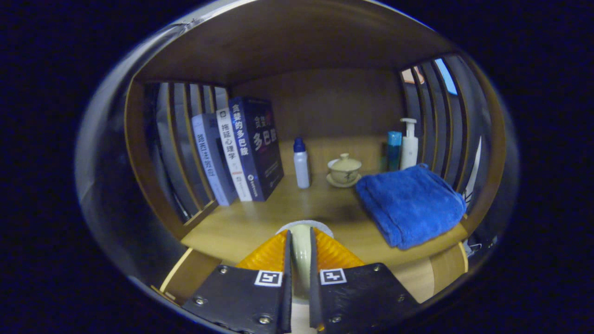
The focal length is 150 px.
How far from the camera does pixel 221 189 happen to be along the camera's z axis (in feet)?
1.021

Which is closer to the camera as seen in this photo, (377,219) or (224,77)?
(377,219)

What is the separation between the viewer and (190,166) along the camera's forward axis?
1.464 ft

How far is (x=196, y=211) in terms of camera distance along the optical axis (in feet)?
1.548

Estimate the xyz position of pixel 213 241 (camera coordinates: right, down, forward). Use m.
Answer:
(-0.154, 0.139, 0.209)

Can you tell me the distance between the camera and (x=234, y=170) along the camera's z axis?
312mm

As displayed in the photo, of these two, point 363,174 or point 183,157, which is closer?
point 183,157

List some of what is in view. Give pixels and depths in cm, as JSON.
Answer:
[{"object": "lidded teacup", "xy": [344, 169], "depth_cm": 32.5}, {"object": "table", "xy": [241, 227], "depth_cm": 25.1}, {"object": "folded blue towel", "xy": [408, 204], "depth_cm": 17.4}, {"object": "pump bottle", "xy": [408, 144], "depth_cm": 30.0}, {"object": "small bottle", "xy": [301, 162], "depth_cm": 35.0}]

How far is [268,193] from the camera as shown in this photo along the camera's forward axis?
0.355m

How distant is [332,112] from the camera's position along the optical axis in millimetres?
383

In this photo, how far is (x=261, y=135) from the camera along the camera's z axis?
336 mm

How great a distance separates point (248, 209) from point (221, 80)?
39.7 centimetres

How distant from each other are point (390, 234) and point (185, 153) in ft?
2.046

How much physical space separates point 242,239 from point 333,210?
7.02 inches

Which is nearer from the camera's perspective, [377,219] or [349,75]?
[377,219]

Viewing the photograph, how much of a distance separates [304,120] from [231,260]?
1.346 feet

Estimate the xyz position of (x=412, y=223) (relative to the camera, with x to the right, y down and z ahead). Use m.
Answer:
(0.142, 0.073, 0.144)

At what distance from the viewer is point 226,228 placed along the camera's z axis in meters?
0.247
